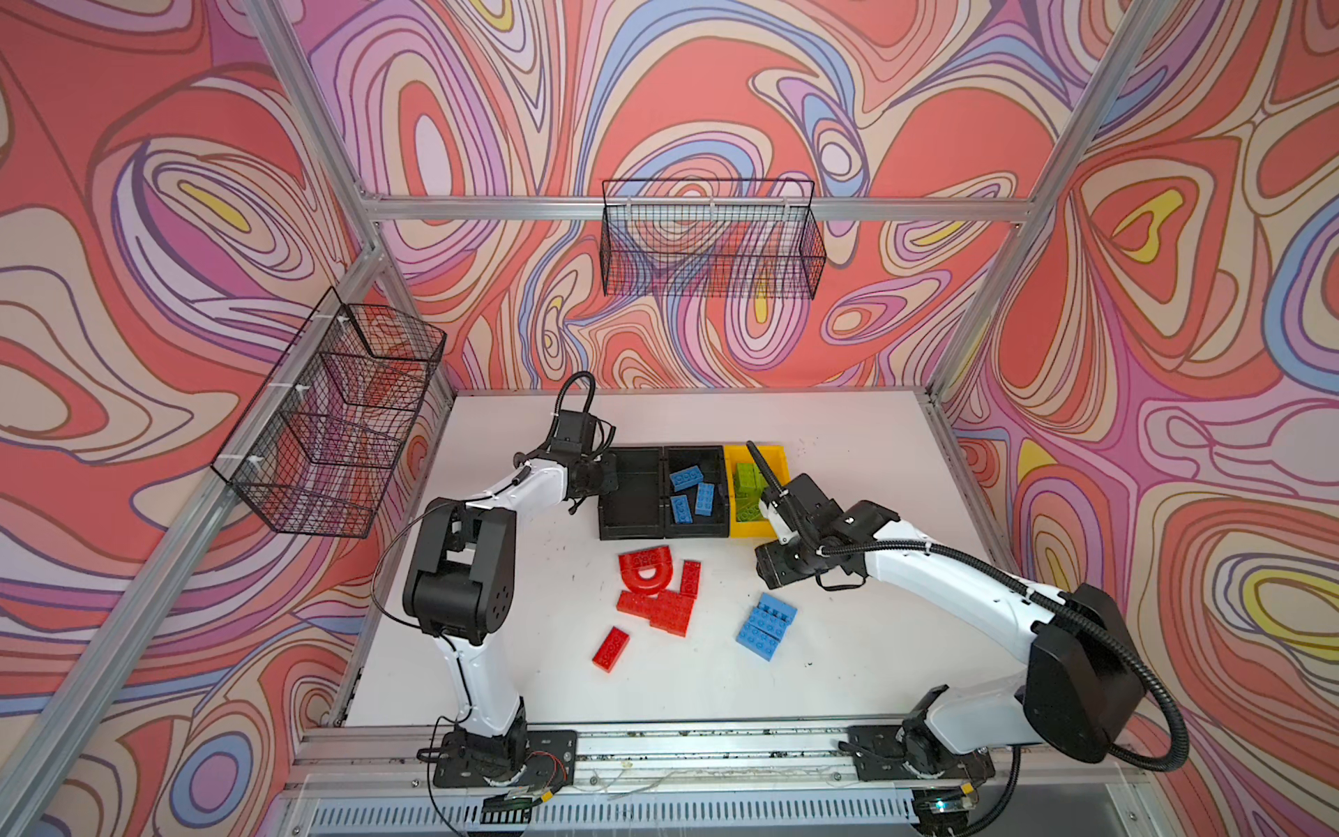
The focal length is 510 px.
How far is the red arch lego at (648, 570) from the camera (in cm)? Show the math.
Opposite edges: (623, 575), (672, 566)
Real span ≈ 9.2 cm
Apparent span = √((672 - 623)² + (575 - 566)²) = 50 px
Distance = focal length × real span / apparent span = 510 × 9.2 / 50 = 93.8 cm
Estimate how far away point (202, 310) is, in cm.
61.6
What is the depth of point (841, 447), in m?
1.142
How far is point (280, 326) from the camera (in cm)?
74.1
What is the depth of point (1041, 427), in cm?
92.9
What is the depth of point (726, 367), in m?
1.251
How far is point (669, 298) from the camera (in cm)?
110.7
